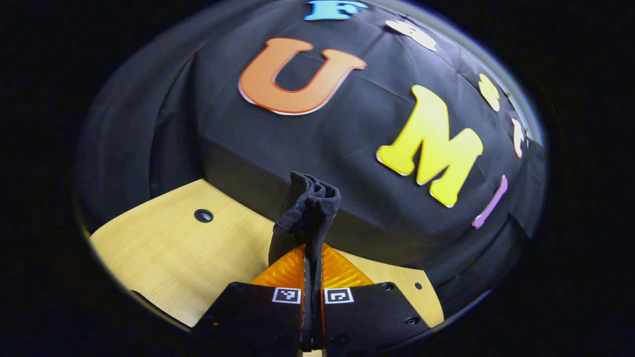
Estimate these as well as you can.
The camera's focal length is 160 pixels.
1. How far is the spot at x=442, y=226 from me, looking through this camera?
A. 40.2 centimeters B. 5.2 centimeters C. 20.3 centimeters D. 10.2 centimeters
A. 40.2 centimeters
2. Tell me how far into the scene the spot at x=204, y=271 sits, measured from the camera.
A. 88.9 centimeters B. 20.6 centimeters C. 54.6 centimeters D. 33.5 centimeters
B. 20.6 centimeters
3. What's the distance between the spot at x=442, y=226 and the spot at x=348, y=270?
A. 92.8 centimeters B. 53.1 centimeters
B. 53.1 centimeters
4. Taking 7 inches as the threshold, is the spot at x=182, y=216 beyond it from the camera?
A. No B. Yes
B. Yes
